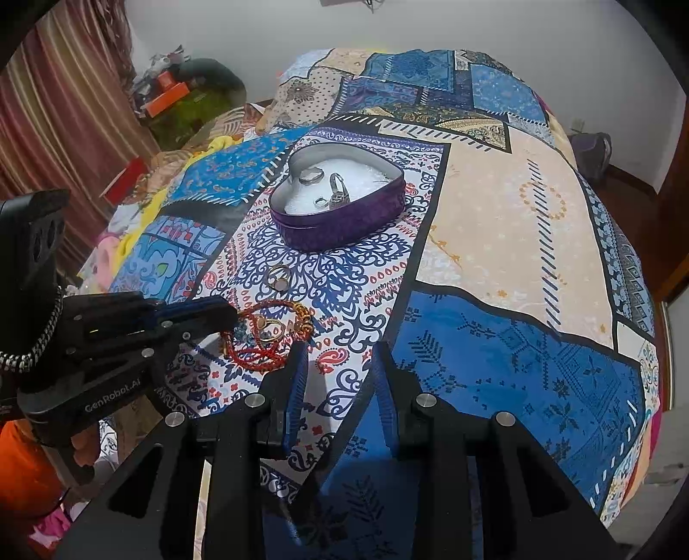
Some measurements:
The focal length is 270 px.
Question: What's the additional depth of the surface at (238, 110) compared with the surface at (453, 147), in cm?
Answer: 70.8

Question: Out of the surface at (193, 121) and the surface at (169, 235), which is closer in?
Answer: surface at (169, 235)

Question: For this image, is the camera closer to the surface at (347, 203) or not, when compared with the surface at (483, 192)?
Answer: Yes

